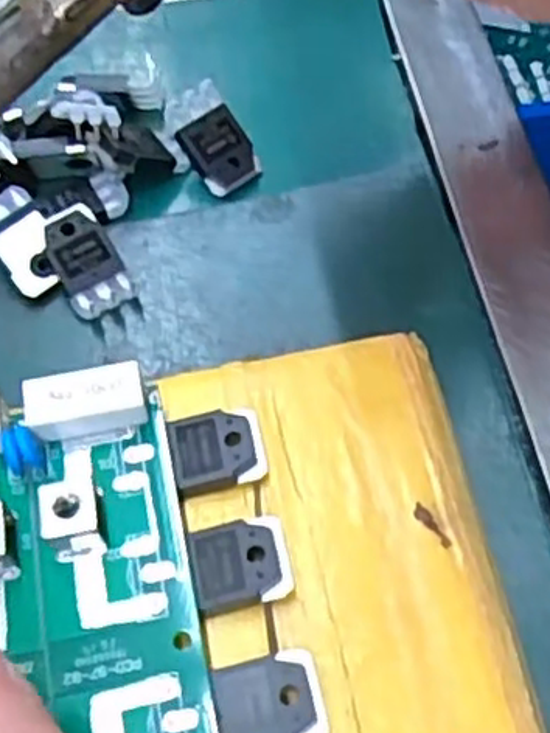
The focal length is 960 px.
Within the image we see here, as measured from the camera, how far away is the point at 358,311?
0.229 m

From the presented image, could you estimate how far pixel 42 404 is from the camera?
0.183 meters

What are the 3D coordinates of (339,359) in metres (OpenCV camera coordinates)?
(0.014, -0.002, 0.207)

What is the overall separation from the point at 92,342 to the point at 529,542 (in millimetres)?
109

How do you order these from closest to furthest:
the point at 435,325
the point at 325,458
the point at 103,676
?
the point at 103,676, the point at 325,458, the point at 435,325

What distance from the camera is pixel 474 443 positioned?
20.9 cm

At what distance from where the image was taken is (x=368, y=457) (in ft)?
0.633

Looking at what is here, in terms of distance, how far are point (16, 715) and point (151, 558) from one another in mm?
52

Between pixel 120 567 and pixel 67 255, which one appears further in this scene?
pixel 67 255

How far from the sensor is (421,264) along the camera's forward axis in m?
0.235

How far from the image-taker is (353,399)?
0.658 feet

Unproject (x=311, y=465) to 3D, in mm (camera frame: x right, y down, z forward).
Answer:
(7, 20, 193)

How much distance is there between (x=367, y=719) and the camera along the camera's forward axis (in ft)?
0.558

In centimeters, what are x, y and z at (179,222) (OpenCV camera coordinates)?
(-2.4, -3.7, 24.4)

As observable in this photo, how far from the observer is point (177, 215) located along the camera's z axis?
0.246 metres

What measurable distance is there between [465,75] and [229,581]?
155 mm

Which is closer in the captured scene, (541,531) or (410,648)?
(410,648)

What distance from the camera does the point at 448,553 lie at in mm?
184

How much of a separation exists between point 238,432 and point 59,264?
69 millimetres

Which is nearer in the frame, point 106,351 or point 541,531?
point 541,531

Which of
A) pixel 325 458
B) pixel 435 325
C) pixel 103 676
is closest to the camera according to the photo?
pixel 103 676

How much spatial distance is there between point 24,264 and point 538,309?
0.400 feet

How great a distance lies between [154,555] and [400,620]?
1.84 inches
